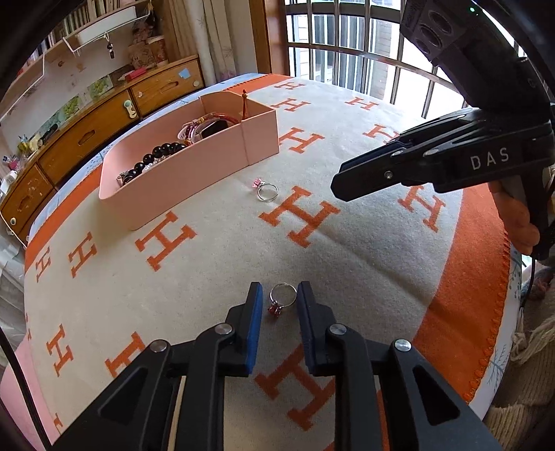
Determine the distance from point 418,179 to point 452,216. Measure in cm.
Answer: 10.9cm
need distance point 242,267 to point 422,216
Measure in cm.
Answer: 15.5cm
Depth check: which is nearer the camera, point 418,179 or point 283,219?
Answer: point 418,179
depth from camera for point 242,267
Measure in cm.
Answer: 14.2cm
In this picture, how far from the camera is point 422,216, in cm?
Answer: 15.3cm
